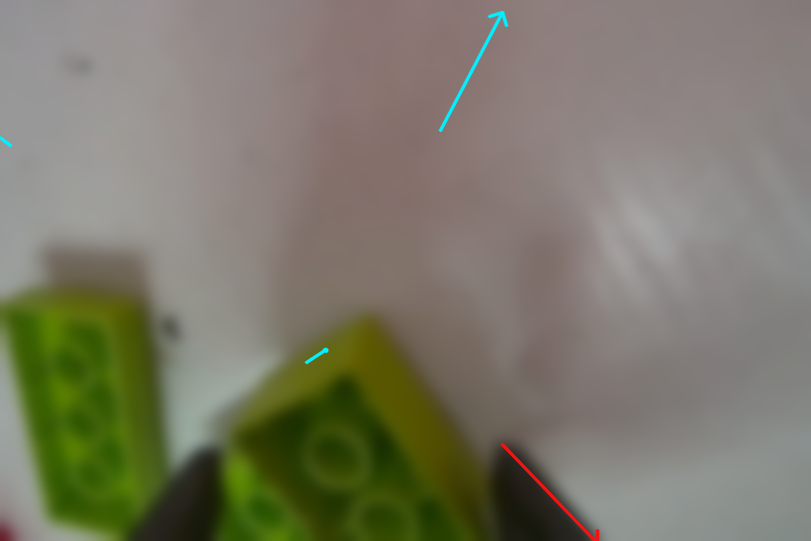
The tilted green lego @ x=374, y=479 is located 0.6 centimetres from the end effector's fingertips.
